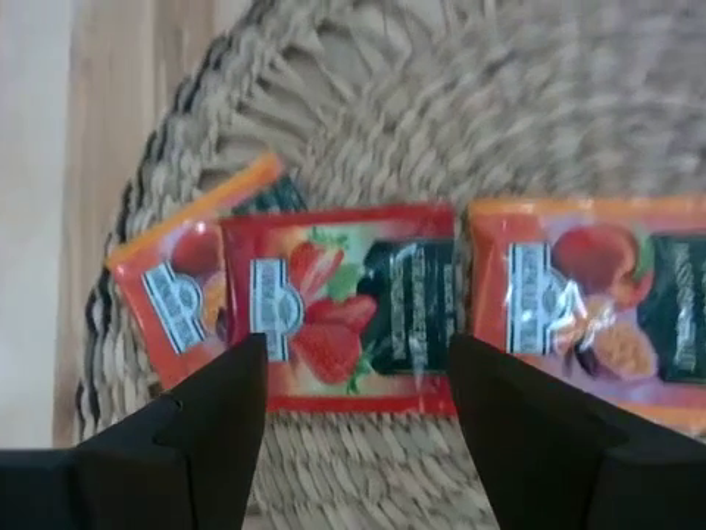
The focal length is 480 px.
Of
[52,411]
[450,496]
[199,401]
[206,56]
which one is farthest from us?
[206,56]

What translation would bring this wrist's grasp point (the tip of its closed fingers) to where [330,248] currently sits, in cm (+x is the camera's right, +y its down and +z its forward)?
(-1.0, -2.5, 4.2)

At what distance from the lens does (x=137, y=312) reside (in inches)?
6.52

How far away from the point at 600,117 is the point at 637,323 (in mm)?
66

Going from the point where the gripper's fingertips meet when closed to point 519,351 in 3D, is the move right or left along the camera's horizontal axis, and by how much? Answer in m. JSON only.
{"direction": "right", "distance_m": 0.046}

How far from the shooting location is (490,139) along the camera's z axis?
6.41 inches

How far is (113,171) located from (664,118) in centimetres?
19.9

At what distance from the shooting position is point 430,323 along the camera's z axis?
14.6 centimetres

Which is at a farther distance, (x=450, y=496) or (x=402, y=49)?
(x=402, y=49)

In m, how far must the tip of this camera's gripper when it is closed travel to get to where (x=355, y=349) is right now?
0.038

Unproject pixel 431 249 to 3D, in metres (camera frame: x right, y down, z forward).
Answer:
(0.024, -0.005, 0.149)

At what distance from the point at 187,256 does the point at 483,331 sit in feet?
0.335

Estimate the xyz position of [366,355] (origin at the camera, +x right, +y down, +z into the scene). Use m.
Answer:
(0.004, 0.028, 0.147)

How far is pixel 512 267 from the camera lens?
14.7 cm

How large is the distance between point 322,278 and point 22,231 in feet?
0.457

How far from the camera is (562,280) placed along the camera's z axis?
144mm

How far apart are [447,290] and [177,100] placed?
13.2cm

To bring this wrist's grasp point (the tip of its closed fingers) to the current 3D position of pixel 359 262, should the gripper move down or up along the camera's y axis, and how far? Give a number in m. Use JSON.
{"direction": "up", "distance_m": 0.020}

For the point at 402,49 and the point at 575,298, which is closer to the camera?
the point at 575,298

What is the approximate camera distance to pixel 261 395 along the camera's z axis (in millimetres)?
96

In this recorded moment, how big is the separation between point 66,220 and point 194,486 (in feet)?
0.563

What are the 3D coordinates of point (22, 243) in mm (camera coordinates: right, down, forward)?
(-140, -9, 192)

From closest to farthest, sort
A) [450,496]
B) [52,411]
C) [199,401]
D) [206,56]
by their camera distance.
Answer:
[199,401] < [450,496] < [52,411] < [206,56]

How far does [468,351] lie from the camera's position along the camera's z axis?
0.325ft

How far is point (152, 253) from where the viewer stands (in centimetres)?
16.9

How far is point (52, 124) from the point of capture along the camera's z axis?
0.668 feet
